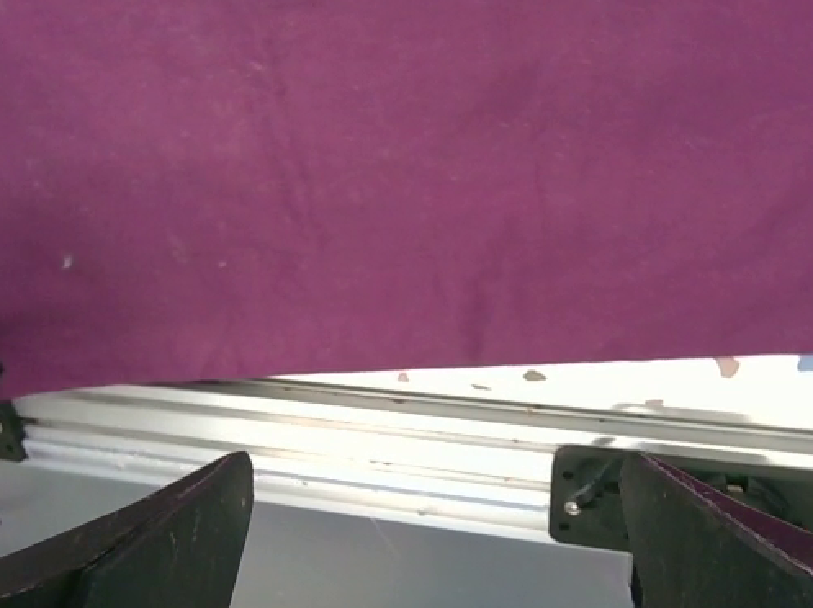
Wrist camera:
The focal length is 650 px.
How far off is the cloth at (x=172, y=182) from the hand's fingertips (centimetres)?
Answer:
28.9 centimetres.
